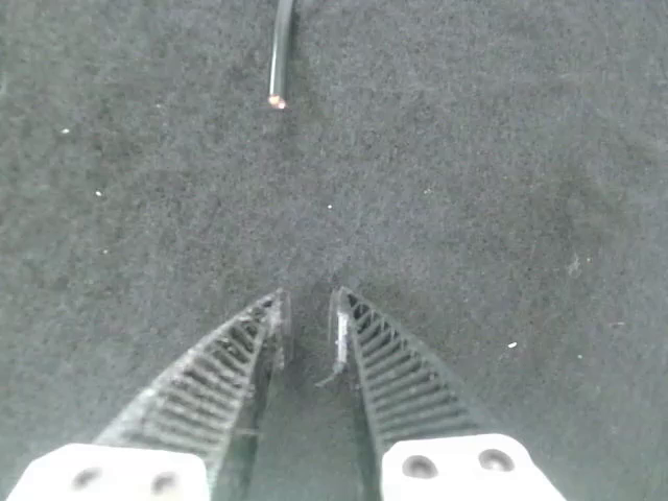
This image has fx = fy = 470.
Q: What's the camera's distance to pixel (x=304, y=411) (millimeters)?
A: 136
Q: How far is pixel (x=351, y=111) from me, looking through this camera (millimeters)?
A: 141
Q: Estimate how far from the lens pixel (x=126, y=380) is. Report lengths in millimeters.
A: 128
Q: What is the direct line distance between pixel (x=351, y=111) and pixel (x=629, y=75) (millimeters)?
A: 97
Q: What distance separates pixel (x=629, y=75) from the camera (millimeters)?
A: 159
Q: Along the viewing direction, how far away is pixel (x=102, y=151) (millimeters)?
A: 129
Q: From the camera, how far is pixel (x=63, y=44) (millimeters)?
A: 127
